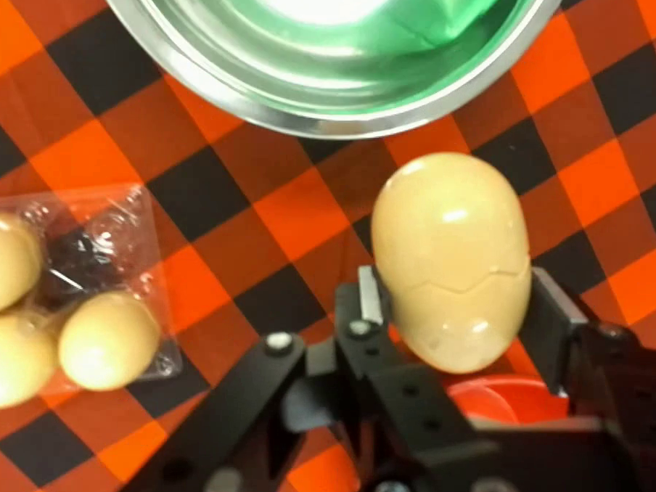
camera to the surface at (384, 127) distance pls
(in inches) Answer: 8.8 inches
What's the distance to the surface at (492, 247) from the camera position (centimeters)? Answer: 13.5 centimeters
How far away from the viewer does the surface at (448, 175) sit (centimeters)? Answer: 14.0 centimeters
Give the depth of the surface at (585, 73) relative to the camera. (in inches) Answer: 11.8 inches
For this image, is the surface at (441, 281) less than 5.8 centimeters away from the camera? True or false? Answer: False
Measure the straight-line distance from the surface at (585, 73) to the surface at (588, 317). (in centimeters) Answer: 21.9 centimeters
